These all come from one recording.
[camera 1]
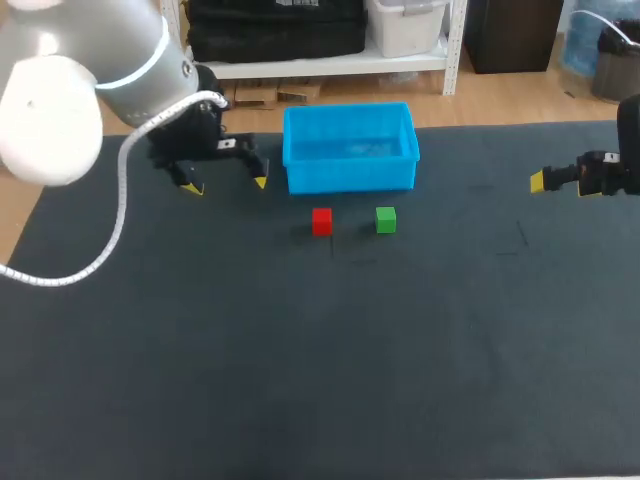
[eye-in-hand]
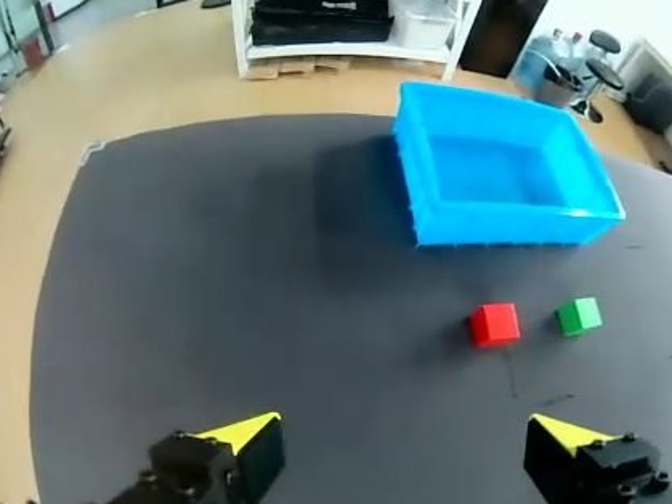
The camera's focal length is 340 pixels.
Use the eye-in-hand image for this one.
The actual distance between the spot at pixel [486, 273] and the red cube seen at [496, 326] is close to 6.8 centimetres.
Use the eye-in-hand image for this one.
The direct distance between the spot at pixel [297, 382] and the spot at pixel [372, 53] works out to 172.1 centimetres.
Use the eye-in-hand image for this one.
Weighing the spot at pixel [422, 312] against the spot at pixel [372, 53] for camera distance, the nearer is the spot at pixel [422, 312].
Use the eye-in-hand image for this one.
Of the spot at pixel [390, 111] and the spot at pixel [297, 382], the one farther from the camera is the spot at pixel [390, 111].
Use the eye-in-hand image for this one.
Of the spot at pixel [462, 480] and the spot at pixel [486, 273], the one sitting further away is the spot at pixel [486, 273].
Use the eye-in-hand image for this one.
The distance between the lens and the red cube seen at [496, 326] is 24.3 centimetres.
